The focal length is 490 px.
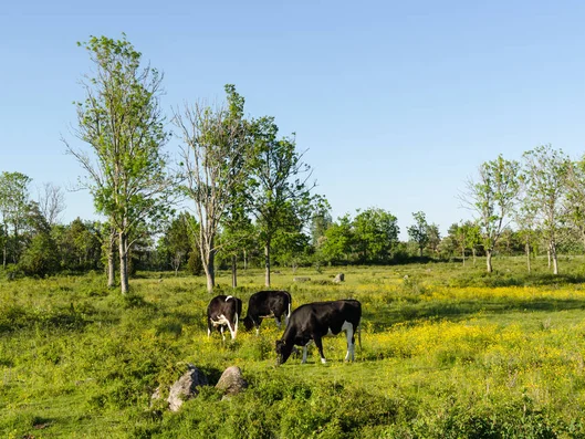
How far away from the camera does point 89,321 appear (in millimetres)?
22408

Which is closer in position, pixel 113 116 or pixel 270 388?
pixel 270 388

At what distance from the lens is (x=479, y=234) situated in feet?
179

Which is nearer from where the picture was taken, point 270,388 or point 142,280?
point 270,388

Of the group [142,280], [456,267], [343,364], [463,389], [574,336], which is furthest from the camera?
[456,267]

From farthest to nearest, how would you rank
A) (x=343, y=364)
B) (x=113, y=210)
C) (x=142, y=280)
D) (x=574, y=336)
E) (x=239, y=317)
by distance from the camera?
(x=142, y=280) > (x=113, y=210) > (x=239, y=317) > (x=574, y=336) > (x=343, y=364)

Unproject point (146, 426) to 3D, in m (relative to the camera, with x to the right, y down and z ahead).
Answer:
(-3.01, 4.27, 10.11)

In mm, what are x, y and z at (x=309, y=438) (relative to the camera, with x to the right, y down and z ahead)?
(293, 3845, 8526)

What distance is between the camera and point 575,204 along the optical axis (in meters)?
55.3

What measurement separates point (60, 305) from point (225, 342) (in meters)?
12.0

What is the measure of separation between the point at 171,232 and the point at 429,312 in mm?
57571

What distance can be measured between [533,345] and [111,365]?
12956mm

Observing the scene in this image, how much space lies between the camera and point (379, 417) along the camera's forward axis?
30.5ft

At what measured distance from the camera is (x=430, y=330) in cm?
1809

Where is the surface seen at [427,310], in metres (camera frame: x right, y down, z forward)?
(7.36, 4.95, 26.32)

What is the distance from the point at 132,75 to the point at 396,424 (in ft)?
102

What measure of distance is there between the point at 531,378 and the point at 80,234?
226 feet

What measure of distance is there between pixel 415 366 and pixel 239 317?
929 cm

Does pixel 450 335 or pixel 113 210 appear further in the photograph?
pixel 113 210

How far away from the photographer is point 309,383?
1128 cm

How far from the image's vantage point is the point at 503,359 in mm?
12917

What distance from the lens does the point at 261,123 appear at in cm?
4021

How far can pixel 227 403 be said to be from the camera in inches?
417
